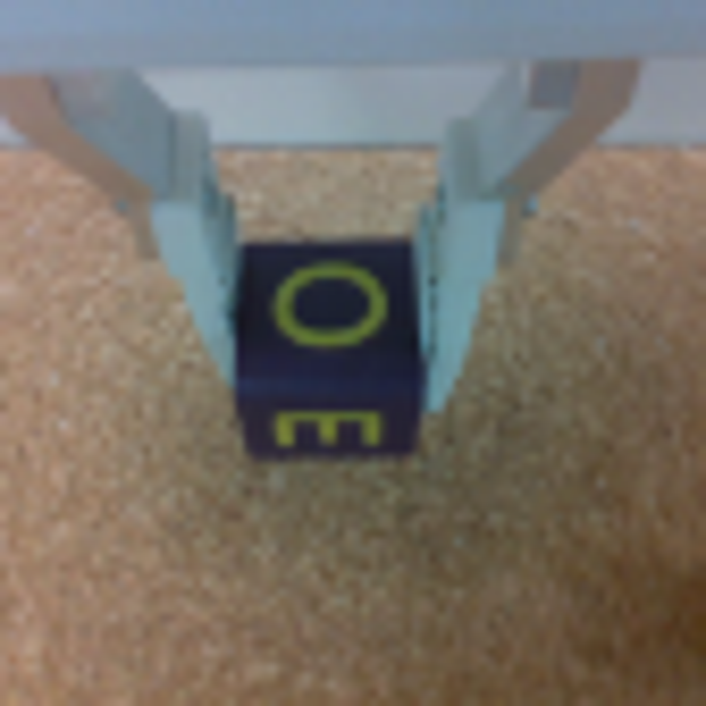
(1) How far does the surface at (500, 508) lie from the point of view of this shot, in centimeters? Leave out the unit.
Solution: 27.2
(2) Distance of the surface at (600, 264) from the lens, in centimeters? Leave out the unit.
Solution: 31.5
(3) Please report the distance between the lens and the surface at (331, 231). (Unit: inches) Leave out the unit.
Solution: 12.5
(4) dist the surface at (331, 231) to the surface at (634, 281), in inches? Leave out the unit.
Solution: 4.3
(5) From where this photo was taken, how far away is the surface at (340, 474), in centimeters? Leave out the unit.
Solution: 27.5
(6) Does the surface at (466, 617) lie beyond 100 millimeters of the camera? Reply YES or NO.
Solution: YES
